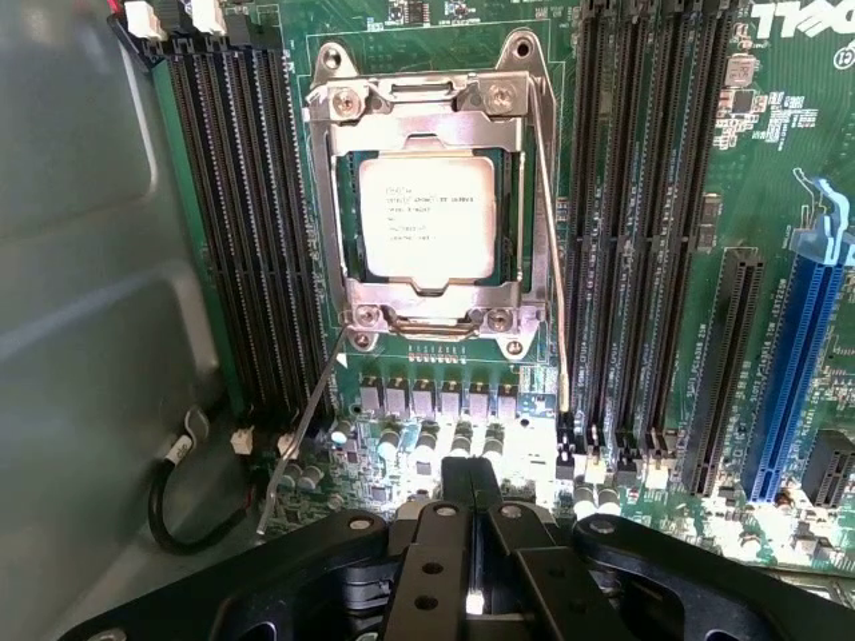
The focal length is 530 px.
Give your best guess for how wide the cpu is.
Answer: 44 mm.
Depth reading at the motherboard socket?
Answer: 174 mm.
